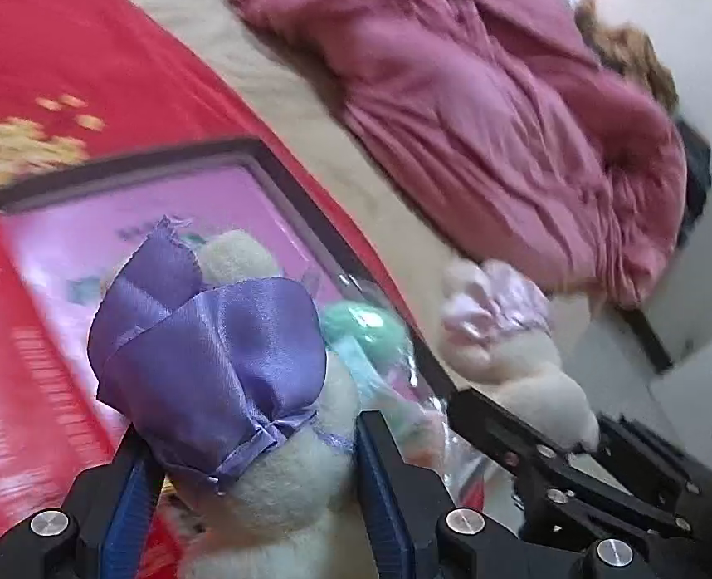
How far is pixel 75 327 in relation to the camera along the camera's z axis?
0.25m

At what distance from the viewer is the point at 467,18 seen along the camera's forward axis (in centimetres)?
54.9

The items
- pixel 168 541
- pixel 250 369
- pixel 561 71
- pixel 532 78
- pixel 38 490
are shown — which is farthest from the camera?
pixel 561 71

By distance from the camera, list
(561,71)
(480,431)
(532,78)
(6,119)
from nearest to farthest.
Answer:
(480,431), (6,119), (532,78), (561,71)

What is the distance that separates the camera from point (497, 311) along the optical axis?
214 millimetres

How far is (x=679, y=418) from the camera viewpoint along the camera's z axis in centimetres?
184.4

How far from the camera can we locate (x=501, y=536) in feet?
0.25

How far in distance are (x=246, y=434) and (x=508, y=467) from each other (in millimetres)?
120

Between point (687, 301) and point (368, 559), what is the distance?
2425mm

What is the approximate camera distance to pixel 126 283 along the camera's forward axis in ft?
0.32

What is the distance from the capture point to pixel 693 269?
1933mm

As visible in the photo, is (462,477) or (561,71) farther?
(561,71)

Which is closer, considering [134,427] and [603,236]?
[134,427]

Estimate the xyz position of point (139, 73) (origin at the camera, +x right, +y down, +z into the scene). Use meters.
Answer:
(-0.188, -0.197, 0.403)

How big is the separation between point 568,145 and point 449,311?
1.717 feet

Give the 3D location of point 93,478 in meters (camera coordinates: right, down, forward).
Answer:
(-0.048, 0.036, 0.082)

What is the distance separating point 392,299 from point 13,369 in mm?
295

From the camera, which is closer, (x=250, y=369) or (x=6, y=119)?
(x=250, y=369)

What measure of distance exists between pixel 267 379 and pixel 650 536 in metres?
0.13

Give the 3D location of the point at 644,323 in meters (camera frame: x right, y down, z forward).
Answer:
(1.380, 0.154, 2.154)

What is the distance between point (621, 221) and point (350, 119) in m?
0.45

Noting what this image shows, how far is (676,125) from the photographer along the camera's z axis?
169.8 centimetres

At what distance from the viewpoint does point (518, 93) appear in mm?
553
